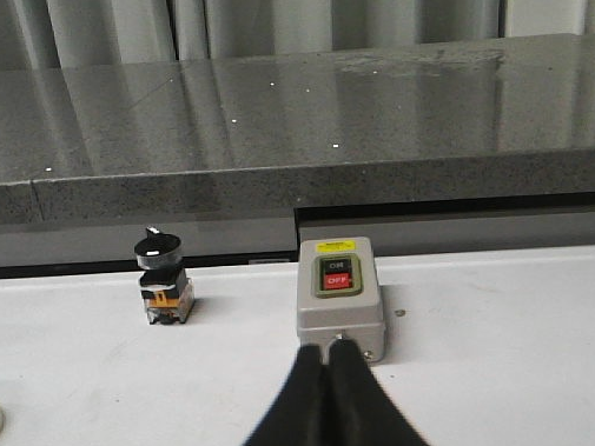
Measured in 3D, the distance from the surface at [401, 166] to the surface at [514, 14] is 694 millimeters.
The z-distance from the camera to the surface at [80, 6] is 1069 millimeters.
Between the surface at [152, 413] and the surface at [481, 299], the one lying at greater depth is the surface at [481, 299].
